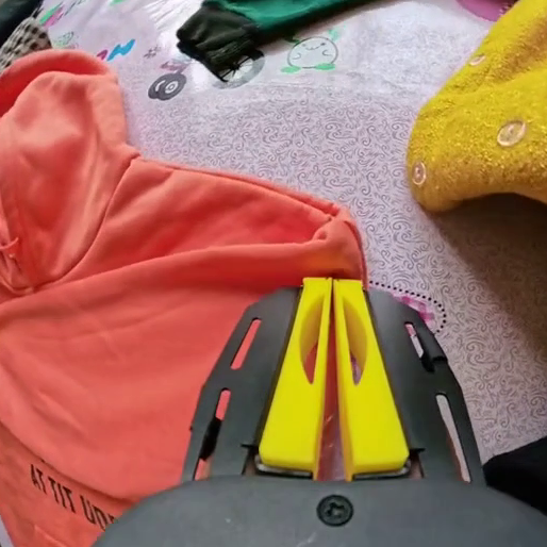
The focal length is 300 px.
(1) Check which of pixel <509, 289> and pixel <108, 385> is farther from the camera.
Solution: pixel <108, 385>
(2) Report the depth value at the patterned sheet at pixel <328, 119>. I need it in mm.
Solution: around 193 mm
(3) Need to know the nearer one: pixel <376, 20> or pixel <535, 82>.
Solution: pixel <535, 82>
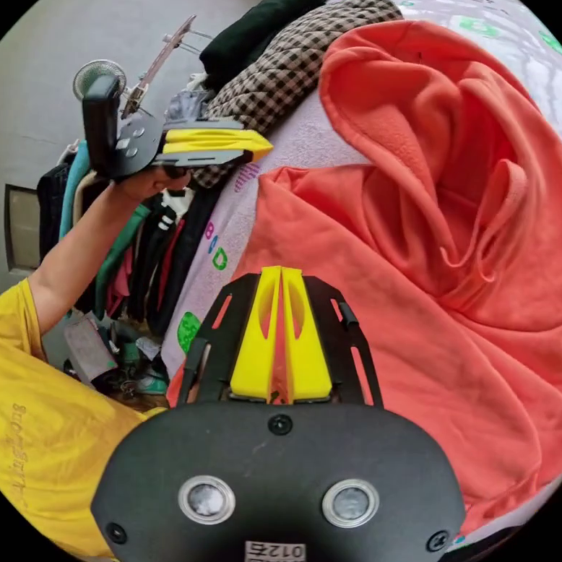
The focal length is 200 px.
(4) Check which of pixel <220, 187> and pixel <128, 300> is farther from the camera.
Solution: pixel <128, 300>
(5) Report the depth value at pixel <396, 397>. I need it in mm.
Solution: around 139 mm
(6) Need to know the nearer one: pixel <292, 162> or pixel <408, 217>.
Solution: pixel <408, 217>
